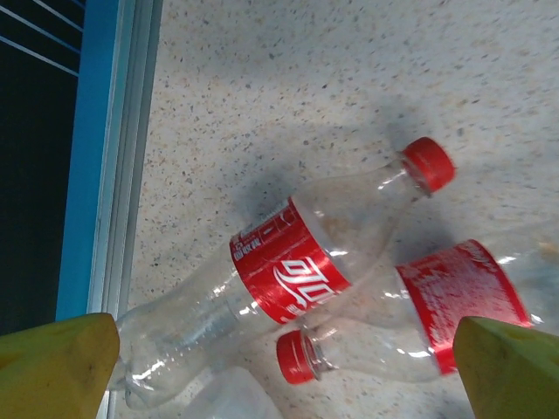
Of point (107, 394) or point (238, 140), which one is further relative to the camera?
point (107, 394)

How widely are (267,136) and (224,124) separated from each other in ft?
0.112

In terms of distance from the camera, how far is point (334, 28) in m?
0.230

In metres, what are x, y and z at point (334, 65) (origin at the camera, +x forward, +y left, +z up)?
(0.230, -0.038, 0.098)

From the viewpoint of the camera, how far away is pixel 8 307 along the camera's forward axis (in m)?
0.249

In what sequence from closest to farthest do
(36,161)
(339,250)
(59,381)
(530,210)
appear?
(59,381) < (339,250) < (530,210) < (36,161)

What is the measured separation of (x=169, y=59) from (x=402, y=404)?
29.5 centimetres

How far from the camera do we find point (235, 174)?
0.246 m

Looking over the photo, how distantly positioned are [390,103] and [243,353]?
202 mm

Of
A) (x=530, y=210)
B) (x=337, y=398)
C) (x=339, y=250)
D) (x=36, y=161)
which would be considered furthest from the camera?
(x=36, y=161)

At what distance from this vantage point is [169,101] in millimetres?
255

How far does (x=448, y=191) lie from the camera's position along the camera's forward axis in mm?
217

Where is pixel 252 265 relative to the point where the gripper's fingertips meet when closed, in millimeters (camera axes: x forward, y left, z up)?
(89, 15, 4)

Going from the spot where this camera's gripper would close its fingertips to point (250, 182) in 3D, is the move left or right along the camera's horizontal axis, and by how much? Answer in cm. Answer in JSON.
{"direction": "left", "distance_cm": 2.2}

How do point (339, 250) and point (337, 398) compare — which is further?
point (337, 398)

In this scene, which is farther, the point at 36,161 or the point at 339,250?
the point at 36,161

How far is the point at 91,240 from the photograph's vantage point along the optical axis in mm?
276

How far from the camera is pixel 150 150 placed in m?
0.259

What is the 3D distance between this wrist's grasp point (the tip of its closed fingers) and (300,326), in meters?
0.151

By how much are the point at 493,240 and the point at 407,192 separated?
7.1 centimetres

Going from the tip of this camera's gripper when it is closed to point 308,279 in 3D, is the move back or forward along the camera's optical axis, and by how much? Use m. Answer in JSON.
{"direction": "forward", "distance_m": 0.084}

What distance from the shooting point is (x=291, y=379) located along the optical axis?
197 millimetres

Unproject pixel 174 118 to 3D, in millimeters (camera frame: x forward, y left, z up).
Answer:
(255, 79, 68)

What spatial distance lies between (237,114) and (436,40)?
140 millimetres

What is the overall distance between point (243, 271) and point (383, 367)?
94 mm

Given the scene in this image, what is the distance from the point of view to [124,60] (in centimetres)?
26.8

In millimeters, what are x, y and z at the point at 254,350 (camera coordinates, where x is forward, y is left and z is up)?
(244, 18, -102)
